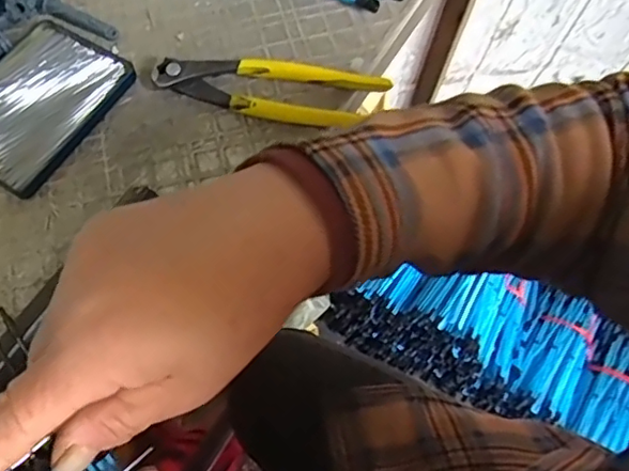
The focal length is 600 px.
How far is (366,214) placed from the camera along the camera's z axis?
213 mm

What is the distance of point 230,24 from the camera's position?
0.46m

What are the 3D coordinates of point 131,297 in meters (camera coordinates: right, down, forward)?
(-0.057, 0.019, 0.181)

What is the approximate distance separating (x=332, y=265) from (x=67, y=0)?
373 mm

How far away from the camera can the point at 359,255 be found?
215 mm

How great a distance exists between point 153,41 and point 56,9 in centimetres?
8.4

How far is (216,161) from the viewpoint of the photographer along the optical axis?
0.41 m

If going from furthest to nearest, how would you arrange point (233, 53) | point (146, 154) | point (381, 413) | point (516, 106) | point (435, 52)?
point (435, 52) → point (381, 413) → point (233, 53) → point (146, 154) → point (516, 106)

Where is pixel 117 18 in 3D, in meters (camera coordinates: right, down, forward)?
(-0.155, -0.172, 0.448)

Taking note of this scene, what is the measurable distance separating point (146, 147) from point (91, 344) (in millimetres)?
254

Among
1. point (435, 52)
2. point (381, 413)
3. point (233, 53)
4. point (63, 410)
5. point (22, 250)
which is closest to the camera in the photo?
point (63, 410)

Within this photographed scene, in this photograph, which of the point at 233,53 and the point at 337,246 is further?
the point at 233,53

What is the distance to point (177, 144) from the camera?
40.8 cm

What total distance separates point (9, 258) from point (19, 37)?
193 mm

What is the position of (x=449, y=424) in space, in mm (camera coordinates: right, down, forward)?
(109, 157, 539)

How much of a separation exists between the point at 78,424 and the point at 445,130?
0.18 metres

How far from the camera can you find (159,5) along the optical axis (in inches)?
18.09

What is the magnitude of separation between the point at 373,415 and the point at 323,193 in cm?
38.1

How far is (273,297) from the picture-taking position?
0.658ft

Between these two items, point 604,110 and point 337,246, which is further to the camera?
point 604,110

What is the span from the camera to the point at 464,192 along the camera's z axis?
0.799 ft

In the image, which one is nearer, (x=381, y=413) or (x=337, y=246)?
(x=337, y=246)

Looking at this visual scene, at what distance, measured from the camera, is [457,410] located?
0.55 meters
